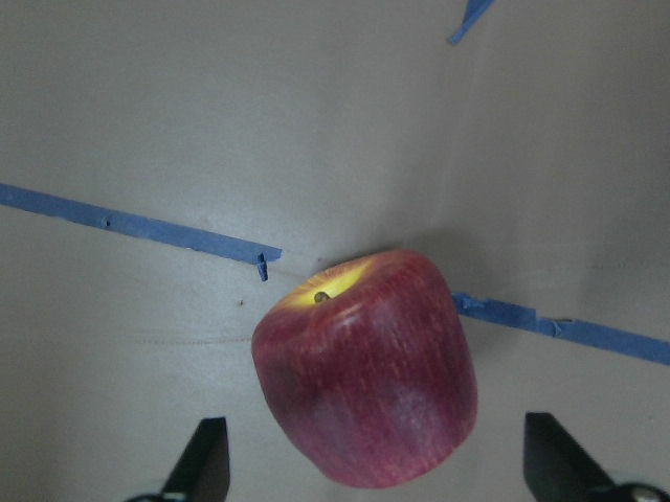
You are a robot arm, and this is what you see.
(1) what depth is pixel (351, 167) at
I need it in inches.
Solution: 7.9 inches
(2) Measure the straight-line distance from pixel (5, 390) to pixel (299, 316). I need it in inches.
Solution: 7.5 inches
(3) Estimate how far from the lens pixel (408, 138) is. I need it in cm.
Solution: 19.4 centimetres
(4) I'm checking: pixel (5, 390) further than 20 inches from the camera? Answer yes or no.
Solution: no
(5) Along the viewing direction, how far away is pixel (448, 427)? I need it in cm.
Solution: 15.0 centimetres
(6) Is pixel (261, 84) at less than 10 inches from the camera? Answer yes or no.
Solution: yes
